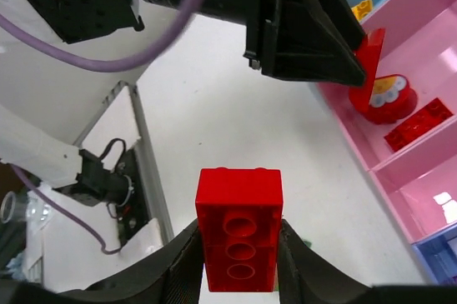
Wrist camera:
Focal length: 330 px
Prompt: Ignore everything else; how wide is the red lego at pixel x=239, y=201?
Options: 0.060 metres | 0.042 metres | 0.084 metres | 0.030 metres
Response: 0.030 metres

